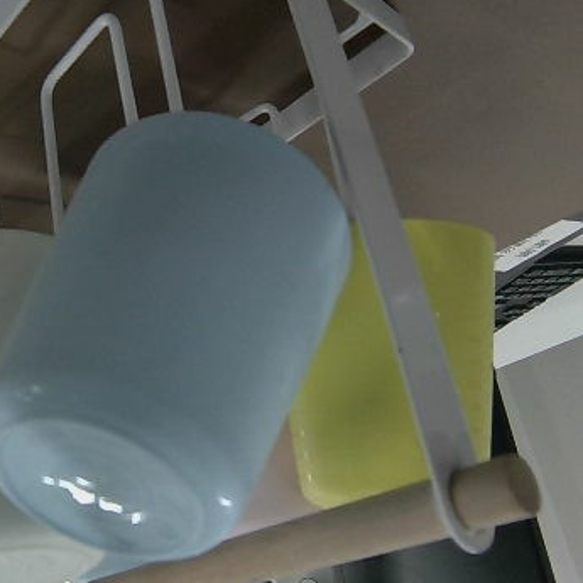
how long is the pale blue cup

3.9 inches

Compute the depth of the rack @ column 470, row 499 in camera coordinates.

6.5 inches

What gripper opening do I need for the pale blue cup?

2.5 inches

